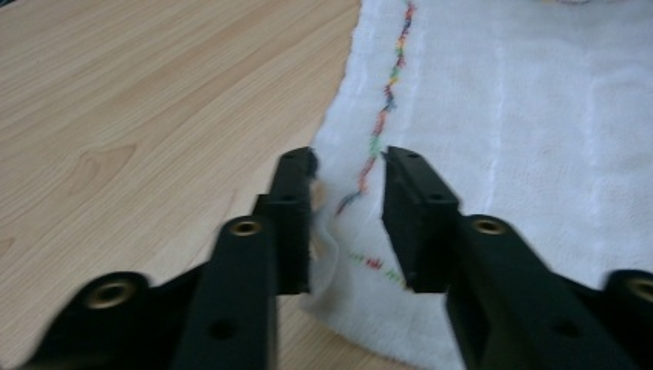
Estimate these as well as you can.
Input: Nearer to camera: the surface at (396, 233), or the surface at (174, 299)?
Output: surface at (174, 299)
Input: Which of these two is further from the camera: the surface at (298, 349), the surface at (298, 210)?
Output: surface at (298, 349)
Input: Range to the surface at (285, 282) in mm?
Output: 83
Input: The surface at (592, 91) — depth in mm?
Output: 189
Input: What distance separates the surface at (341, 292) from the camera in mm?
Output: 119
